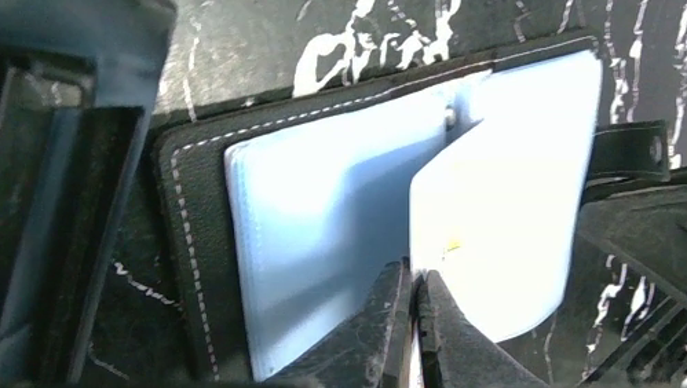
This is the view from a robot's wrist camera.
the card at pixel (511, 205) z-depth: 18.4cm
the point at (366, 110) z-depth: 14.8cm
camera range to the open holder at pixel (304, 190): 14.4cm
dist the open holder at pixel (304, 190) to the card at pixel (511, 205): 7.4cm
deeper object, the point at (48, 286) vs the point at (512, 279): The point at (512, 279)
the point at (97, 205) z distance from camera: 8.6cm
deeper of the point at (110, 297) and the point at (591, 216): The point at (591, 216)
